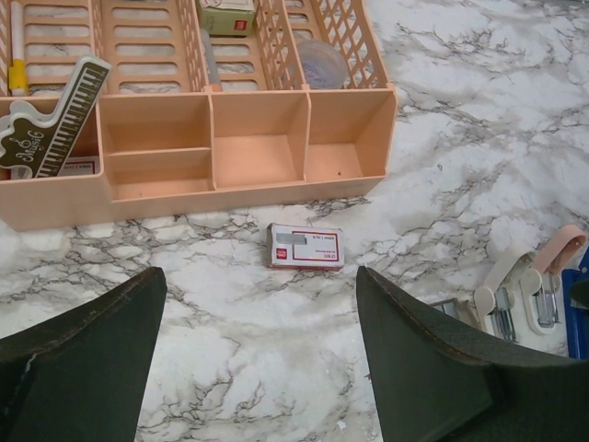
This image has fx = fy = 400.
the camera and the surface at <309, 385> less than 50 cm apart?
yes

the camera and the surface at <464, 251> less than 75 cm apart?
yes

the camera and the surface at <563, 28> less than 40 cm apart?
no

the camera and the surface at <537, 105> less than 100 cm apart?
yes

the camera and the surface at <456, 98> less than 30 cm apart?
no

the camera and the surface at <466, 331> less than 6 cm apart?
no

